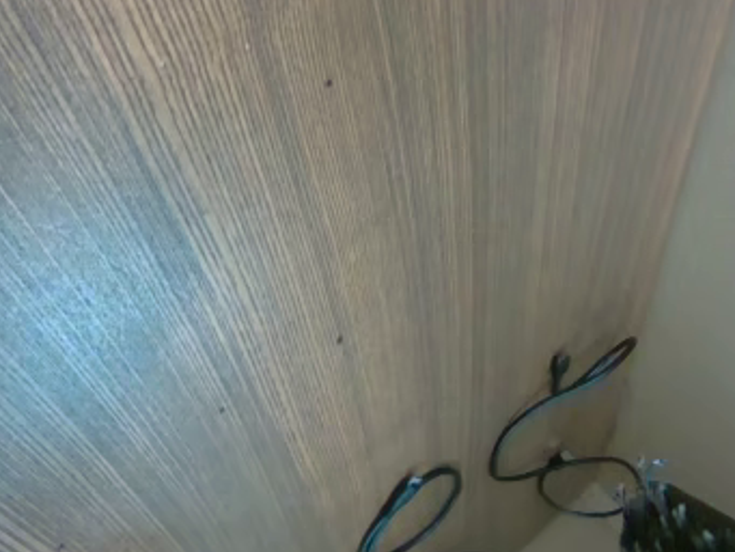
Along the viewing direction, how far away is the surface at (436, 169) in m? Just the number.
0.358
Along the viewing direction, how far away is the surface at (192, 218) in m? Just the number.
0.270
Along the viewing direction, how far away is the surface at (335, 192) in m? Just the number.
0.316
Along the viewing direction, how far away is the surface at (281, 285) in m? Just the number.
0.330
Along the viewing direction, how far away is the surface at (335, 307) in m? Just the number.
0.367
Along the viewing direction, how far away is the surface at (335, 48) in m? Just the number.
0.269
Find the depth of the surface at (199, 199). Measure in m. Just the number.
0.267
